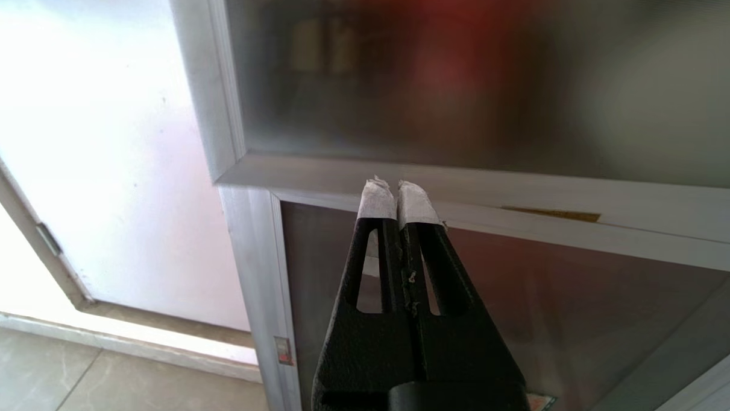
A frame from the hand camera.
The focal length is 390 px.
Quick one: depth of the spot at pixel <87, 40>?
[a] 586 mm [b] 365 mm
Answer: a
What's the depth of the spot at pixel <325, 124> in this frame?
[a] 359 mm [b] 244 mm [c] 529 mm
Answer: a
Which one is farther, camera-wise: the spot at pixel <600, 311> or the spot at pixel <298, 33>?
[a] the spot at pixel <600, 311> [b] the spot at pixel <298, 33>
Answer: a
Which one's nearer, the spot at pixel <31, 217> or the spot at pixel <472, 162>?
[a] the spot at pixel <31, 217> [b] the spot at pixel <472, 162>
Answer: b
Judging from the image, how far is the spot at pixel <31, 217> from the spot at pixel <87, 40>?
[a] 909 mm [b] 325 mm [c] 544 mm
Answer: c
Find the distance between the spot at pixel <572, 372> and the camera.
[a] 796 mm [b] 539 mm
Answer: b
